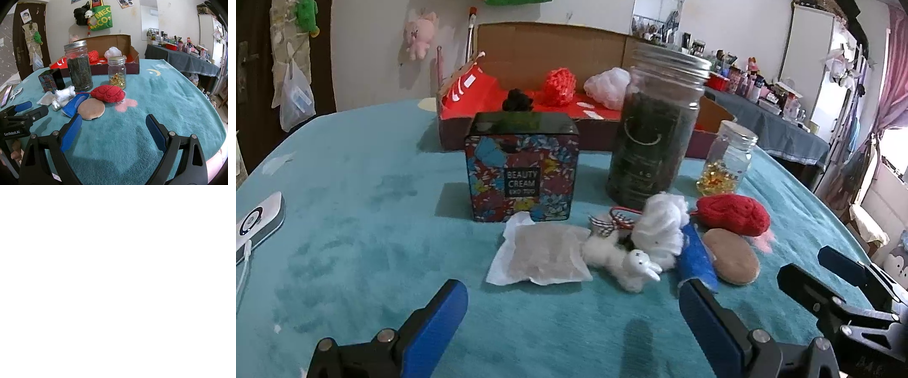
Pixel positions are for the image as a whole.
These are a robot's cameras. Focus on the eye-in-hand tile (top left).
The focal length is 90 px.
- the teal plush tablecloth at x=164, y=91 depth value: 20.1 centimeters
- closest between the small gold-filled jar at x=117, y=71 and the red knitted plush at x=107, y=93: the red knitted plush
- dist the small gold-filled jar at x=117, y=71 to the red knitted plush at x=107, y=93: 6.0 centimeters
